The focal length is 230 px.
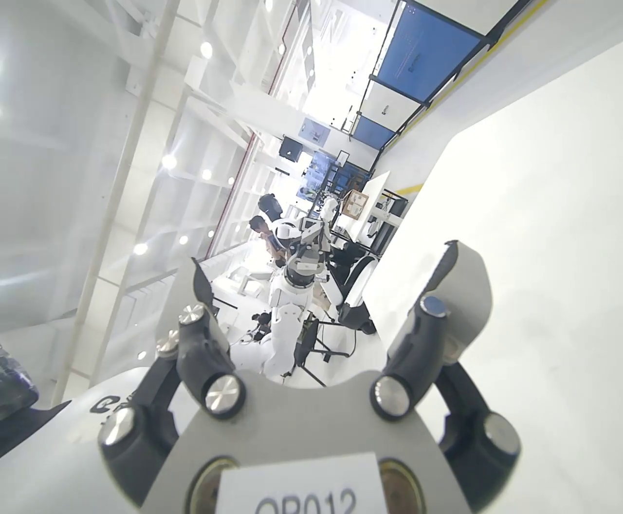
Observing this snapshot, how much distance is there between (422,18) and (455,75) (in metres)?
0.903

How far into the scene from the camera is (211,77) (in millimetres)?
3636

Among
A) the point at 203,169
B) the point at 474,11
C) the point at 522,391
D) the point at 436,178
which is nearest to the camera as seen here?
the point at 522,391

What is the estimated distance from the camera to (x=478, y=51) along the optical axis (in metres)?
2.367

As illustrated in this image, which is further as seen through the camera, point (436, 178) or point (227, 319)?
point (227, 319)

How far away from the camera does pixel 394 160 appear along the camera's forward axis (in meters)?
4.120

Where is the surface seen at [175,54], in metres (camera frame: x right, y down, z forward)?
(-1.928, -2.616, 2.978)

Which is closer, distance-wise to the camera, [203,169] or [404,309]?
[404,309]

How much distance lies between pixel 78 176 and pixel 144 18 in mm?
2273

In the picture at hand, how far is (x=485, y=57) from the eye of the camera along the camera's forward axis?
2258 millimetres

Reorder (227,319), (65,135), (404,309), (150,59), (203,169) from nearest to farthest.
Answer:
(404,309) → (65,135) → (150,59) → (203,169) → (227,319)

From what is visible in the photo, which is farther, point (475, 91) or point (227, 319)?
point (227, 319)

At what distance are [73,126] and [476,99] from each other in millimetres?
4389

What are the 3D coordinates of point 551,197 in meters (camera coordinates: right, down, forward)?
(0.307, -0.061, 0.287)

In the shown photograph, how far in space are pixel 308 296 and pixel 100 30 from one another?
3.913 m

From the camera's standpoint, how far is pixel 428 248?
51.2 centimetres

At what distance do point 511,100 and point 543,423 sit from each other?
7.164ft

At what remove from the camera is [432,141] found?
2.694 m

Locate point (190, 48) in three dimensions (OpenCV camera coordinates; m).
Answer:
(-1.742, -2.709, 2.994)

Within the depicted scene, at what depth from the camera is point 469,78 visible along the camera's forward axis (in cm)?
241.3

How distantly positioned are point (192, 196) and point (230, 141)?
1.625 metres

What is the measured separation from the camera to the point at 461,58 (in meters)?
2.500

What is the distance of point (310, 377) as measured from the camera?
3290mm
